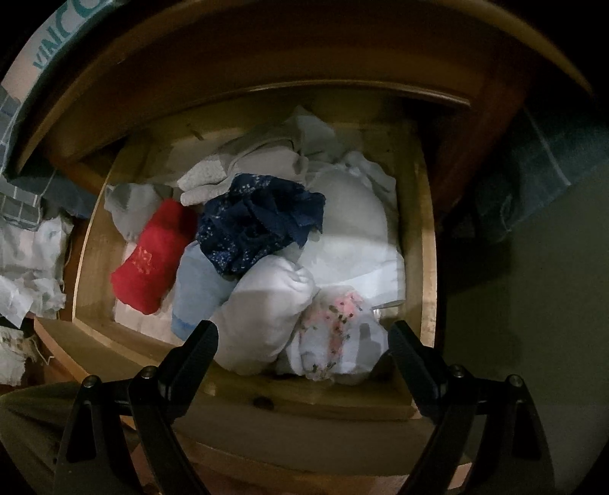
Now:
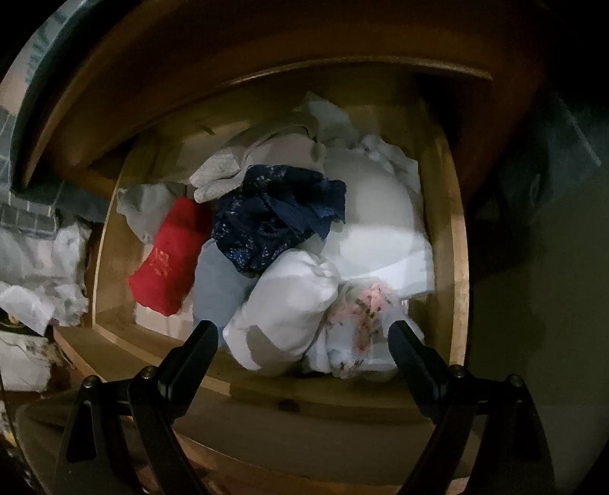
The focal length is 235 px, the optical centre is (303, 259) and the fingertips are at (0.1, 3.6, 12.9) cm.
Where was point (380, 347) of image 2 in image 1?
[351, 351]
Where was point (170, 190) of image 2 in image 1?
[157, 191]
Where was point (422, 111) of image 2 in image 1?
[404, 132]
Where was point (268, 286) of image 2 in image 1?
[246, 288]
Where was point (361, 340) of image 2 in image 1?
[333, 344]
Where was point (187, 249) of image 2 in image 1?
[170, 249]
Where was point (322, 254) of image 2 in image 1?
[299, 261]
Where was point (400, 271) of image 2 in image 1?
[373, 281]
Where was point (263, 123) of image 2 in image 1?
[252, 133]
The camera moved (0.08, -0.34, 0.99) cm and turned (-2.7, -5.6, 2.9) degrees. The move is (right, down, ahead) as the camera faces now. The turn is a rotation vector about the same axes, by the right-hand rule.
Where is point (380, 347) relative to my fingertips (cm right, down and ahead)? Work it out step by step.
Match in image 1: (351, 351)
Lens distortion: too large to triangulate
Estimated depth ≈ 14.5 cm
Right of the camera ≈ 5.2 cm
Down from the camera ≈ 6.0 cm
From the fingertips = (right, down, depth) − fingertips = (5.2, 6.0, 14.5) − (0.1, 3.6, 12.9) = (5.1, 2.4, 1.6) cm
Would closing now pinch that exact spot? no
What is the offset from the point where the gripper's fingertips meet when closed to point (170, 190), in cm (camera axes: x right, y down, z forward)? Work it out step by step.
Match in image 1: (157, 191)
Lens distortion: too large to triangulate
Estimated depth ≈ 23.1 cm
Right of the camera ≈ -15.3 cm
Down from the camera ≈ -7.9 cm
From the fingertips = (right, down, depth) − fingertips = (-15.3, -7.9, 23.1) − (0.1, 3.6, 12.9) = (-15.4, -11.5, 10.2) cm
Would closing now pinch that exact spot? no
